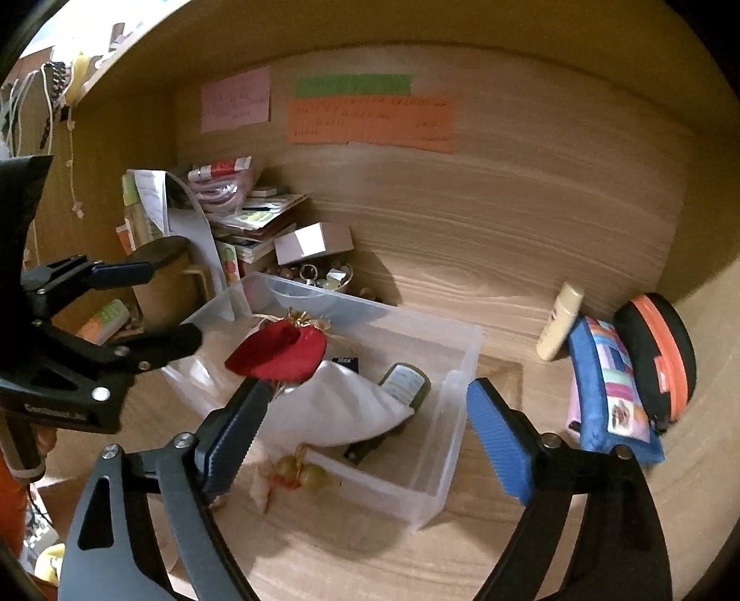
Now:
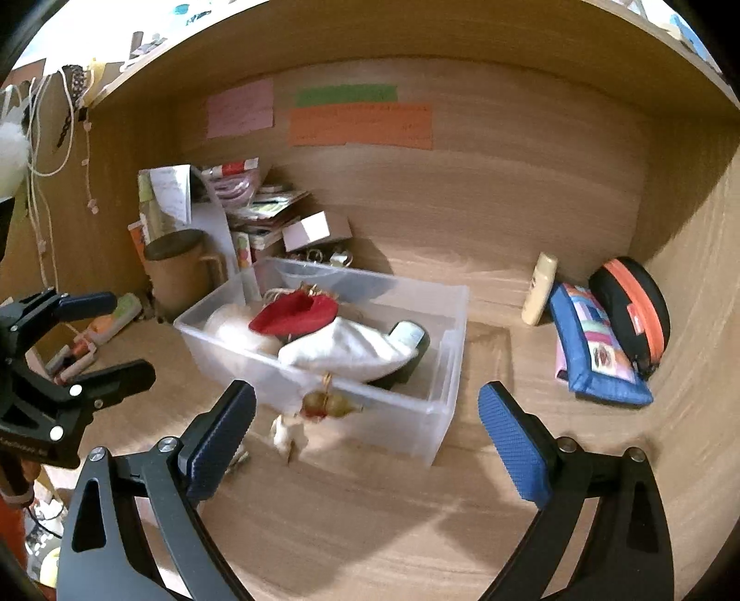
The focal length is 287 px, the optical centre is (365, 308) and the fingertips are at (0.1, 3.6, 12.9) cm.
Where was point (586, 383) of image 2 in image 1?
[599, 445]
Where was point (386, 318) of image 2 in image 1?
[386, 347]
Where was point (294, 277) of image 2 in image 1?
[285, 296]
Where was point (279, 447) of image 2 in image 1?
[255, 499]
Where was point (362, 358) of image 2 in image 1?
[346, 420]
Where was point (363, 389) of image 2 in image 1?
[342, 467]
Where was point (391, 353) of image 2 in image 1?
[380, 413]
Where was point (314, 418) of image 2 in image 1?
[288, 486]
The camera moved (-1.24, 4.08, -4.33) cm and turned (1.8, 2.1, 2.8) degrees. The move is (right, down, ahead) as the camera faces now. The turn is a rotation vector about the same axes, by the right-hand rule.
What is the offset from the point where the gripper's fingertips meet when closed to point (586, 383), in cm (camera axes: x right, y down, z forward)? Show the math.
Match in image 1: (599, 445)
Lens distortion: too large to triangulate
Estimated depth: about 20.6 cm
Right of the camera: about 21.0 cm
Down from the camera: about 7.1 cm
Offset = (right, down, depth) - fingertips = (21.0, 7.1, 20.6) - (0.1, 3.6, 12.9) = (20.9, 3.5, 7.7) cm
Between the fingers? no
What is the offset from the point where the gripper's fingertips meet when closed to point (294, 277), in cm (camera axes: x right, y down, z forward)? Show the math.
Match in image 1: (285, 296)
Lens distortion: small
Corrected for the turn = (285, 296) rotated by (-1.8, -2.1, -2.8) degrees = (273, 309)
Shift in y = 309 - 277 = 32 px
Pixels from centre = 309 - 308 = 1 px
Depth = (focal length * move down - pixels from centre * move ahead) / shift = (287 * 4.08 - 1 * (-4.33)) / 32 = (1170.96 - (-4.33)) / 32 = 1175.29 / 32 = 36.7 cm
Right of the camera: about -9.3 cm
Down from the camera: about -4.1 cm
Offset = (right, down, depth) - fingertips = (-9.3, -4.1, 36.7) - (0.1, 3.6, 12.9) = (-9.4, -7.7, 23.8) cm
Between the fingers? no
